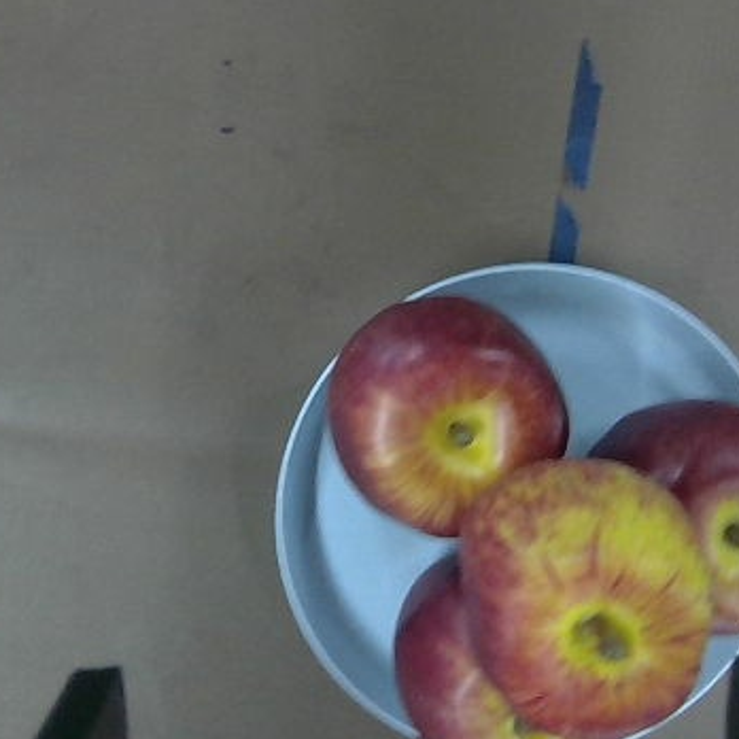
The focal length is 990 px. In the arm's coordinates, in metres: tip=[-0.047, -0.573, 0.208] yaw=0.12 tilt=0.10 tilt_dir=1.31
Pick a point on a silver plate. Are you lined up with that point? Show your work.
Silver plate: pixel (625, 351)
Going straight down, the gripper lands at: (372, 509)
Offset right in the picture ≈ 0.096 m
Offset up in the picture ≈ 0.045 m
Picture right, in the arm's axes = (cos(yaw), sin(yaw)) = (cos(0.12), sin(0.12)) = (0.993, 0.120)
Picture up, in the arm's axes = (-sin(yaw), cos(yaw)) = (-0.120, 0.993)
Move = offset right * picture right + offset up * picture up = 0.096 * (0.993, 0.120) + 0.045 * (-0.120, 0.993) = (0.090, 0.056) m
New position = tip + move = (-0.047, -0.573) + (0.090, 0.056) = (0.043, -0.517) m
Length of the move = sqrt(0.090^2 + 0.056^2) = 0.106 m
Lined up (within 0.02 m)? 0.106 >= 0.02, so no
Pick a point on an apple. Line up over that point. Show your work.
Apple: pixel (444, 396)
Going straight down, the gripper lands at: (372, 509)
Offset right in the picture ≈ 0.021 m
Offset up in the picture ≈ 0.036 m
Picture right, in the arm's axes = (cos(yaw), sin(yaw)) = (cos(0.12), sin(0.12)) = (0.993, 0.120)
Picture up, in the arm's axes = (-sin(yaw), cos(yaw)) = (-0.120, 0.993)
Move = offset right * picture right + offset up * picture up = 0.021 * (0.993, 0.120) + 0.036 * (-0.120, 0.993) = (0.017, 0.038) m
New position = tip + move = (-0.047, -0.573) + (0.017, 0.038) = (-0.030, -0.535) m
Length of the move = sqrt(0.017^2 + 0.038^2) = 0.042 m
Already lined up (within 0.02 m)? 0.042 >= 0.02, so no
